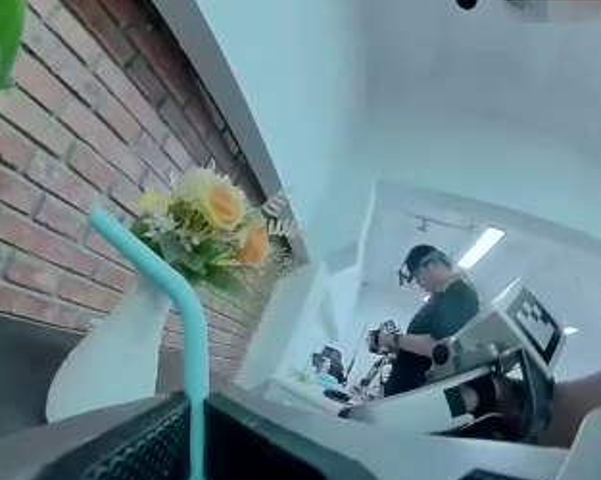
| distance camera to point (384,189) (inches) | 80 |
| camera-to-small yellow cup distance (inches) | Not visible. |
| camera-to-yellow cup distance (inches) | Not in frame. |
| range to the teal bendy straw (inches) | 3 |
